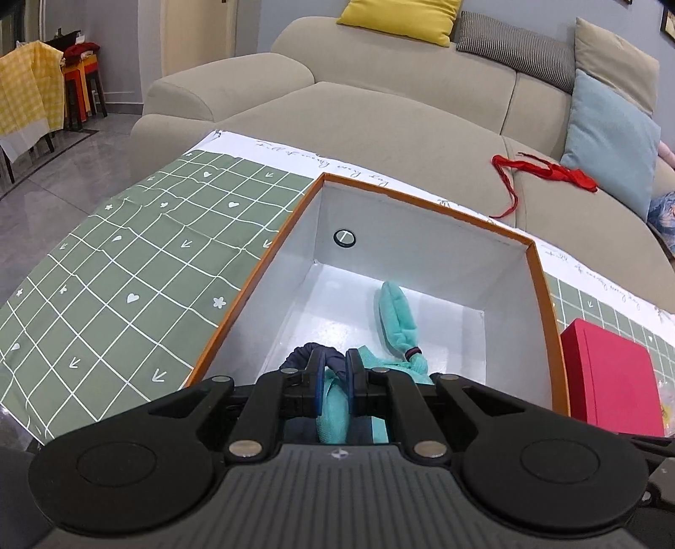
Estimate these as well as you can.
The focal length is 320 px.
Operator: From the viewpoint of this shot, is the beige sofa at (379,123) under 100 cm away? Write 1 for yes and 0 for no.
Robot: 1
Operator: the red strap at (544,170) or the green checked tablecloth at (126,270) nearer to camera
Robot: Pretty sure it's the green checked tablecloth.
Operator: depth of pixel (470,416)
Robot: 6.7 cm from the camera.
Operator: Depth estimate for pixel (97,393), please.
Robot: Roughly 20.9 cm from the viewpoint.
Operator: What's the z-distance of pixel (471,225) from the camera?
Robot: Approximately 26.3 cm.
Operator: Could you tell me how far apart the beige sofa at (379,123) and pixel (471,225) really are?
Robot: Somewhere around 56.4 cm.
